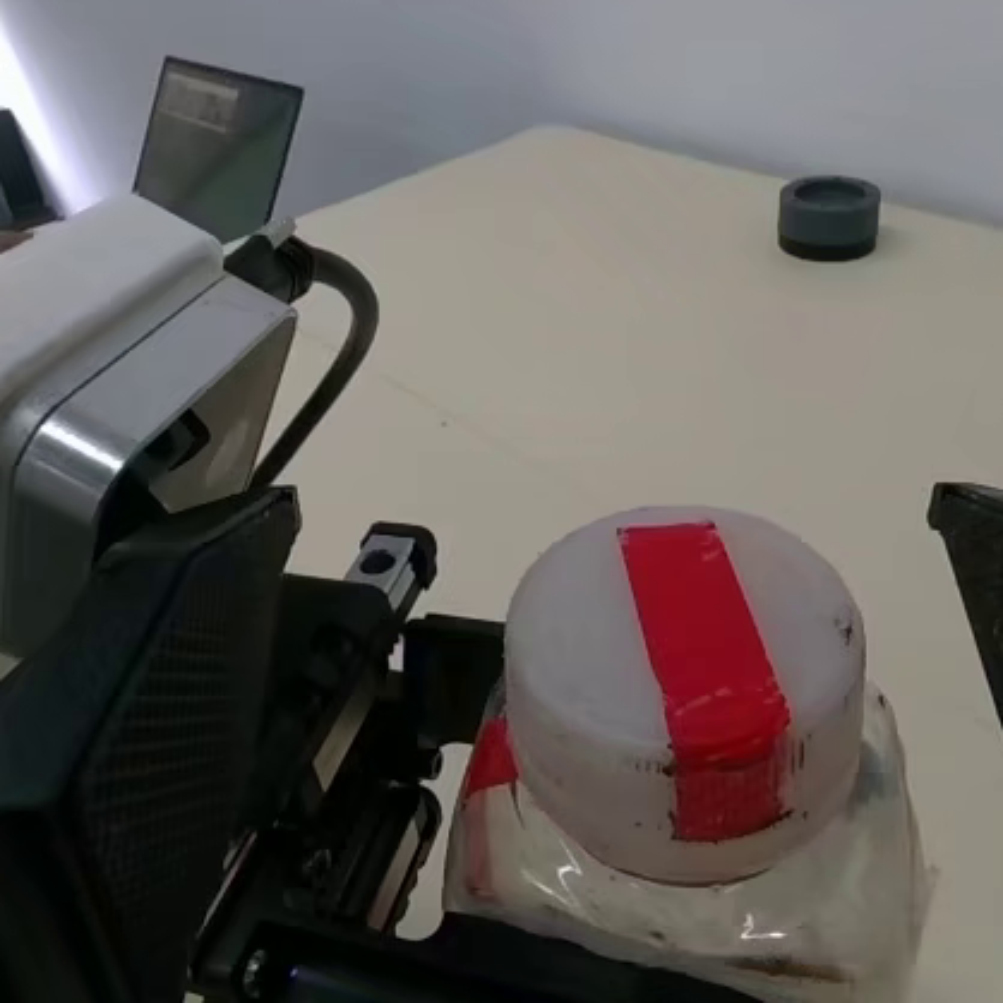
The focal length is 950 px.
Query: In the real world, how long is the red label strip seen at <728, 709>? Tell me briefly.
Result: Around 2.9 cm, longest side.
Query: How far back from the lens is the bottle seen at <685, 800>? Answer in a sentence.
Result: It's about 8.1 cm away.
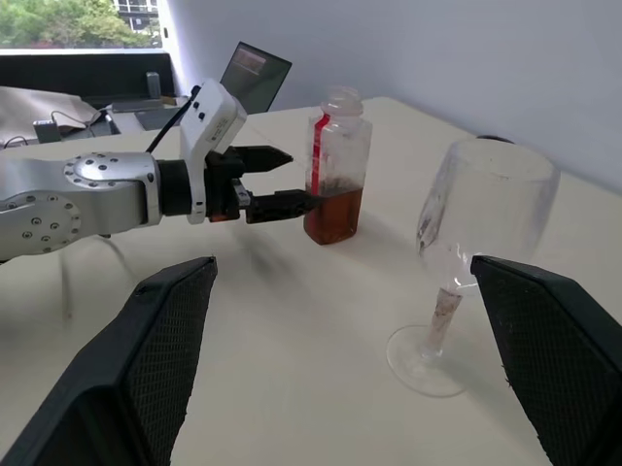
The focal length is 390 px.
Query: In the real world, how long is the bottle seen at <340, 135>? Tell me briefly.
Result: Around 15.7 cm, longest side.
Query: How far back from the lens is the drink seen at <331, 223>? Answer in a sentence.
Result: It's about 39.9 cm away.
